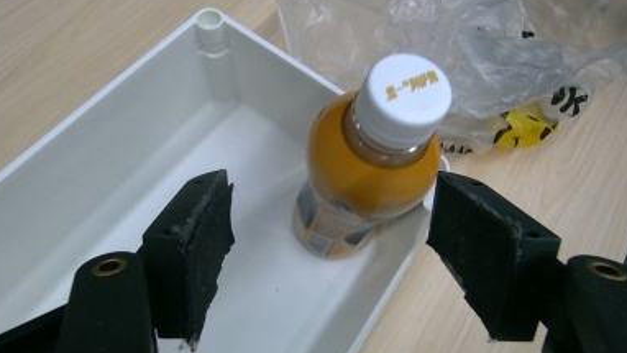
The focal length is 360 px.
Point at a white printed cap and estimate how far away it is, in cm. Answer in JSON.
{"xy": [406, 94], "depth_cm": 11.7}
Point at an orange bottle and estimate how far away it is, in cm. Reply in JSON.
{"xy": [373, 146], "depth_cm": 13.1}
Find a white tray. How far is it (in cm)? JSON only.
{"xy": [212, 105], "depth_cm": 29.9}
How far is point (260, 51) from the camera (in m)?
0.24
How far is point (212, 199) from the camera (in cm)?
8.6
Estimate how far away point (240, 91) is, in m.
0.29
